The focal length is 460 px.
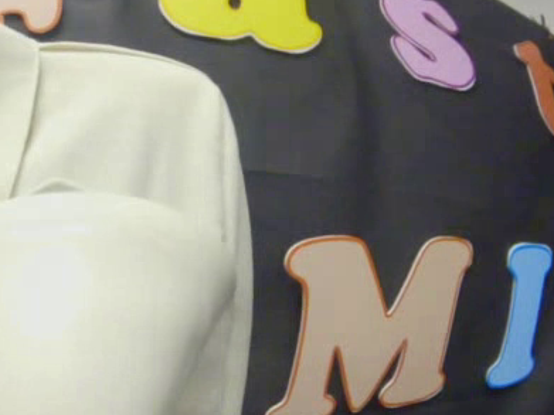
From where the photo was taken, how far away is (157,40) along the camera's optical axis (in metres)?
0.560

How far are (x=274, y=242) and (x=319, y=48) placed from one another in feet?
1.122

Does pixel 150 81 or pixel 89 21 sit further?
pixel 89 21

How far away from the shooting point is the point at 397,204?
2.177 feet

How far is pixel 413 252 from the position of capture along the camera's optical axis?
2.185 ft

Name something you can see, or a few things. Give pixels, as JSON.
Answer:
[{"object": "cream garment steamer", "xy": [63, 356]}]

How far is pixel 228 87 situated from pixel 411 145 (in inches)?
11.56

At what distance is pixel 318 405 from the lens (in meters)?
0.597

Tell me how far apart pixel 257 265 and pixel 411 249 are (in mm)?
252

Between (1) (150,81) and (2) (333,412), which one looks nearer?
(1) (150,81)

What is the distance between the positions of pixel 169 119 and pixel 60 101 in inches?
1.79

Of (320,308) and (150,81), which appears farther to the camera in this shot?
(320,308)

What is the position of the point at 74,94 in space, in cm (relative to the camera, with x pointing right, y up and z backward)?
(-7.7, 5.7, -17.1)

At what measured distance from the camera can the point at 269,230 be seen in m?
0.580

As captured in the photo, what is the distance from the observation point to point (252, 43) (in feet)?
2.007

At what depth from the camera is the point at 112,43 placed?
53.8 centimetres

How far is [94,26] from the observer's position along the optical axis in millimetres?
532

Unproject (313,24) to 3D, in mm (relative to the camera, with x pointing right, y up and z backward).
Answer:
(90, 321, -656)
